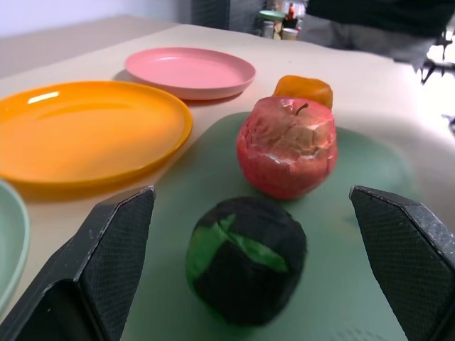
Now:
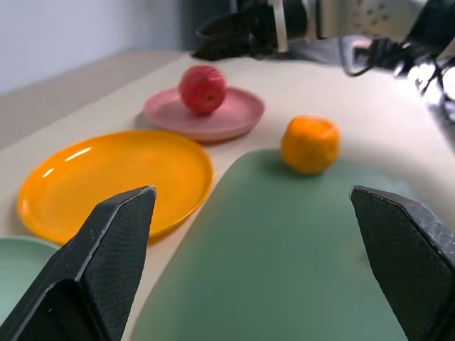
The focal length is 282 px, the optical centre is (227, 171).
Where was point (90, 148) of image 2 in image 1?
[58, 93]
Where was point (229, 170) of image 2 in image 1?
[213, 129]
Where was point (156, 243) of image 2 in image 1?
hidden
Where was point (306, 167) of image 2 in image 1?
hidden
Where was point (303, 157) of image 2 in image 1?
hidden
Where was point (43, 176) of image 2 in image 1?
out of view
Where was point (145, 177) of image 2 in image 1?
[117, 128]
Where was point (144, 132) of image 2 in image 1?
[122, 83]
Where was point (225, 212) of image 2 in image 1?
[203, 167]
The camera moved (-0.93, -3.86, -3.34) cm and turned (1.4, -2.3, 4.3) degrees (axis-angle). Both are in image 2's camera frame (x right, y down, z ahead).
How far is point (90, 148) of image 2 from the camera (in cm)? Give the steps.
Match in image 1: (58, 93)
Lens distortion: small
Corrected for the turn = (58, 93) rotated by (-1.4, 2.3, -4.3) degrees = (69, 114)
Shift in y = 114 - 148 = -34 px
Pixels from centre = 114 - 171 = -57 px
Depth = (focal length × move down - pixels from centre × move ahead) / shift = (282 × (-3.86) - (-57) × (-3.34)) / (-34) = (-1088.52 - 190.38) / (-34) = -1278.9 / (-34) = 37.6 cm
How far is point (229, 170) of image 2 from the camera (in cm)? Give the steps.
Match in image 1: (213, 129)
Lens distortion: small
Corrected for the turn = (213, 129) rotated by (-1.4, 2.3, -4.3) degrees = (222, 137)
Shift in y = 137 - 170 = -33 px
Pixels from centre = 137 - 171 = -34 px
Depth = (focal length × move down - pixels from centre × move ahead) / shift = (282 × (-3.86) - (-34) × (-3.34)) / (-33) = (-1088.52 - 113.56) / (-33) = -1202.08 / (-33) = 36.4 cm
